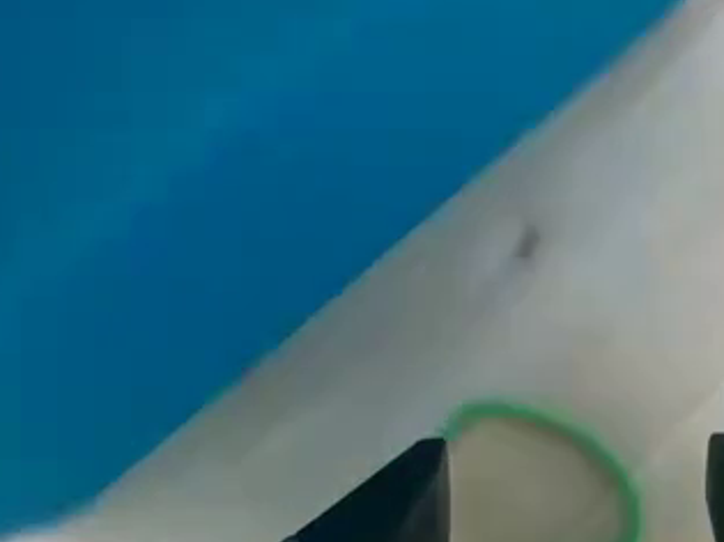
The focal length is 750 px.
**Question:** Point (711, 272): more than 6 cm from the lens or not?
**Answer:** yes

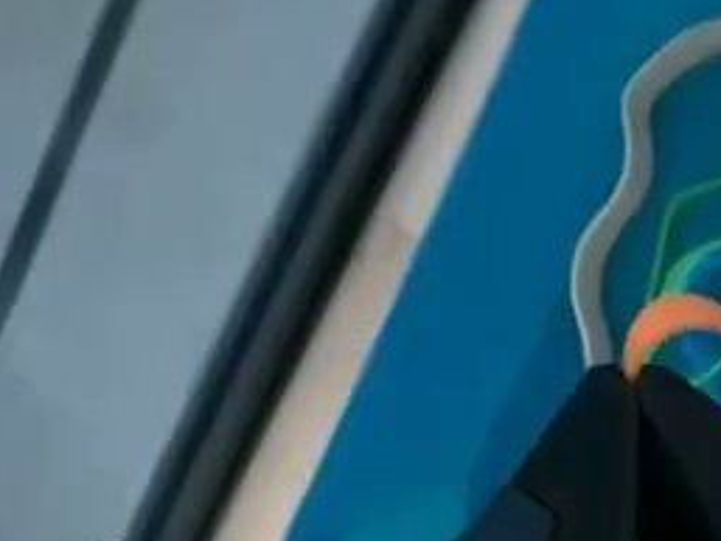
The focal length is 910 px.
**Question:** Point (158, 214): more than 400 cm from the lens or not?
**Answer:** no

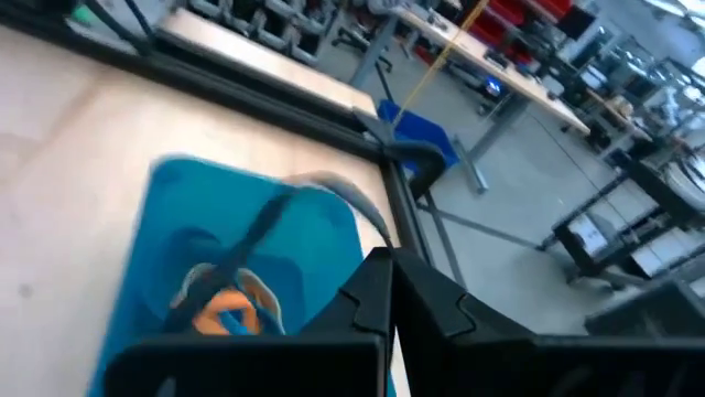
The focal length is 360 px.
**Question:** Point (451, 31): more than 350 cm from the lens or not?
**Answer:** no

